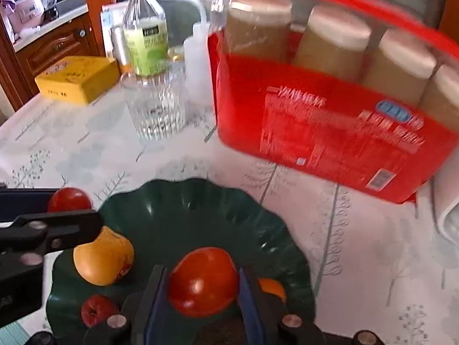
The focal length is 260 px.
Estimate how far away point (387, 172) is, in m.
0.231
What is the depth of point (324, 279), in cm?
23.0
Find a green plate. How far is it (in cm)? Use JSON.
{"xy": [165, 220], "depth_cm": 26.2}
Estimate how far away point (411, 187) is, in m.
0.233
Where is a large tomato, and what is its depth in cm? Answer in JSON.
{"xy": [205, 279], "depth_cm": 11.4}
